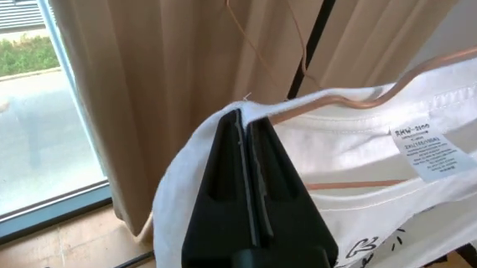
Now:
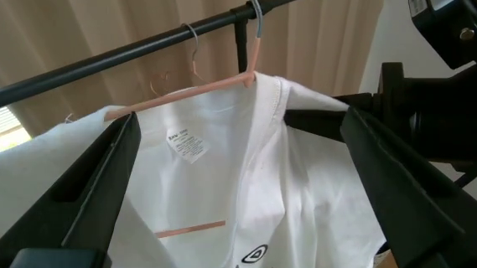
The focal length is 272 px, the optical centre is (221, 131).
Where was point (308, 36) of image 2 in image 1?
[369, 10]
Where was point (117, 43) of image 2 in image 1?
out of view
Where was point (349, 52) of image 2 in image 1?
[399, 42]
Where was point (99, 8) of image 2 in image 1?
out of view
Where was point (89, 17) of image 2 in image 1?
out of view
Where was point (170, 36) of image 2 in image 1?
out of view
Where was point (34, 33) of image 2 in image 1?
out of view
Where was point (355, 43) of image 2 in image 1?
[409, 35]
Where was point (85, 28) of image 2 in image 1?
out of view
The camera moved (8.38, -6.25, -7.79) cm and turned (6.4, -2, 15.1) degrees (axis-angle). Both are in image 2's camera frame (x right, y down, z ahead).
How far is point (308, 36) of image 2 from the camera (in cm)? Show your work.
Match in image 1: (369, 10)
Lens distortion: small
Corrected for the turn = (369, 10) rotated by (-6.4, 2, -15.1) degrees = (342, 9)
Disparity in x = 342 - 308 = 34 px
Pixels from centre = 342 - 221 = 121 px
Depth = (focal length * move right - pixels from centre * move ahead) / disparity = (272 * 8.38 - 121 * (-7.79)) / 34 = (2279.36 - (-942.59)) / 34 = 3221.95 / 34 = 94.8 cm
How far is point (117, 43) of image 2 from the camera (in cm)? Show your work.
Match in image 1: out of view, so can't triangulate
Estimated depth: about 55.8 cm
